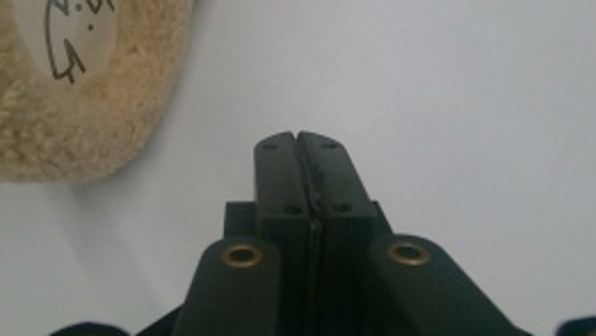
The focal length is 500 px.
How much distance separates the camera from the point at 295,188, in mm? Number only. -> 89
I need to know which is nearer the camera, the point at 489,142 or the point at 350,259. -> point at 350,259
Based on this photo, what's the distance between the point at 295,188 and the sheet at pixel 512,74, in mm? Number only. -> 186
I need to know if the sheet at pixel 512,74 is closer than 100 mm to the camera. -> No.
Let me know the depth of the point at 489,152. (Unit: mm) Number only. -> 215
